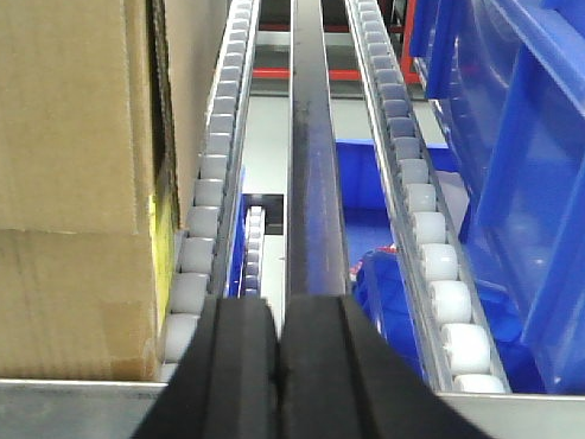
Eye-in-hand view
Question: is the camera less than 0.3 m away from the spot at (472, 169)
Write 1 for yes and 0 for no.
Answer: 0

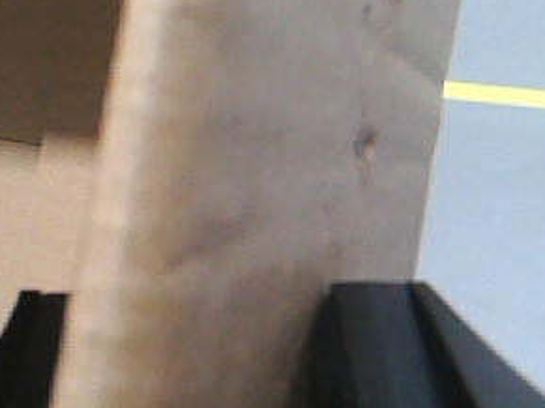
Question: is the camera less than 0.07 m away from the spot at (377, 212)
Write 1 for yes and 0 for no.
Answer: 0

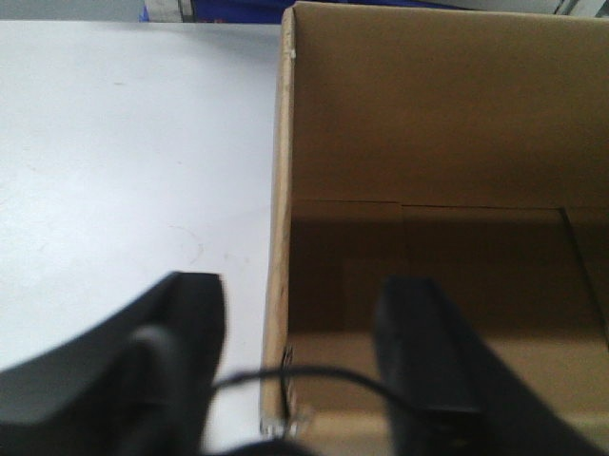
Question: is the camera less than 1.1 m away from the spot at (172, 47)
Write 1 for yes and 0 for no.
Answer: 1

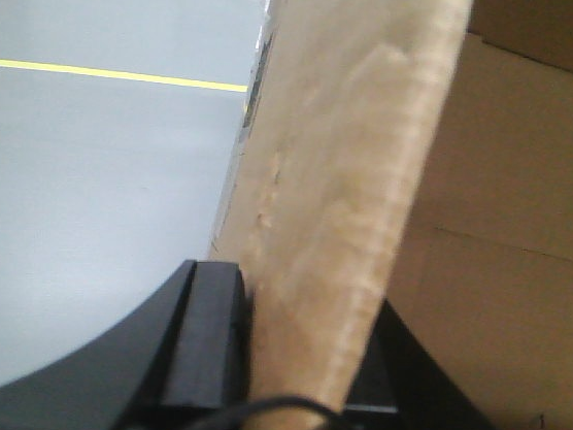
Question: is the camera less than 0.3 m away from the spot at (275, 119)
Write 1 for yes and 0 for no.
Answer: 1

